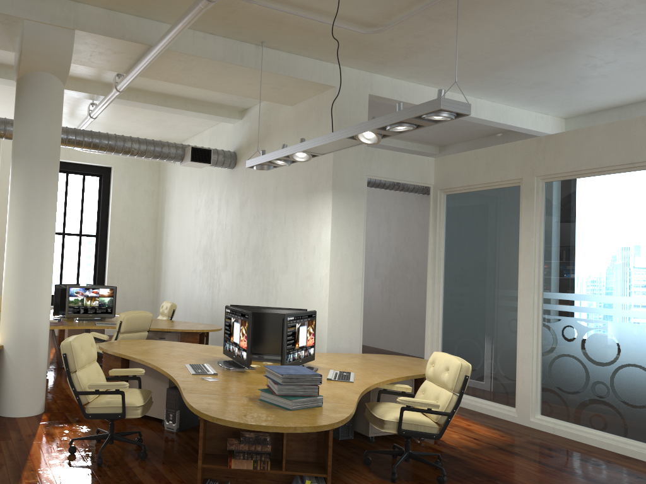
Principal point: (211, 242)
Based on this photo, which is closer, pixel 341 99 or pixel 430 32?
pixel 430 32

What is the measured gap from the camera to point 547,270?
6.52m

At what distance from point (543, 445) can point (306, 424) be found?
151 inches

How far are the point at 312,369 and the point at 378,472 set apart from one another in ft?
3.42

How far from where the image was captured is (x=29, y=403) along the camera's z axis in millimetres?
5951

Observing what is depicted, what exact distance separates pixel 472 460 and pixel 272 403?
2.55m

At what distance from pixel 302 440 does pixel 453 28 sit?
484 centimetres

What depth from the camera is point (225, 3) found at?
5.84m

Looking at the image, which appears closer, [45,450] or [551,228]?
[45,450]

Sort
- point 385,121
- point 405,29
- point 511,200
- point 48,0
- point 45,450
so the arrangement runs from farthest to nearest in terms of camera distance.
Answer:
point 511,200 → point 405,29 → point 48,0 → point 45,450 → point 385,121

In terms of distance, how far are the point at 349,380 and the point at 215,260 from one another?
5.73 m

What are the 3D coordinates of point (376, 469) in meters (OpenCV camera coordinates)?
(1.43, 1.97, 4.84)

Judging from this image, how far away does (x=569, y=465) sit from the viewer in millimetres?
5189

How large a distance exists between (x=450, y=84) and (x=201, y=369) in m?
5.68

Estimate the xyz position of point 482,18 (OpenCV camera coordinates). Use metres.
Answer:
(2.87, -2.36, 5.91)

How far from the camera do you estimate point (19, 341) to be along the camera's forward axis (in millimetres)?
5927

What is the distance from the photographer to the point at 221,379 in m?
4.70

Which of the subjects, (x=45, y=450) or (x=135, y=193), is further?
(x=135, y=193)

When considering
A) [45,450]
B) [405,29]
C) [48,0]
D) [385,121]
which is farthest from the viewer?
[405,29]

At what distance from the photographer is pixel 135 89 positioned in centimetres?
887

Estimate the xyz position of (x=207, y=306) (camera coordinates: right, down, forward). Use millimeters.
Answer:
(-76, 1229, 10632)

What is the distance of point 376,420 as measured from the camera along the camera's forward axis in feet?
15.6

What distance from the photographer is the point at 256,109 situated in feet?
30.7
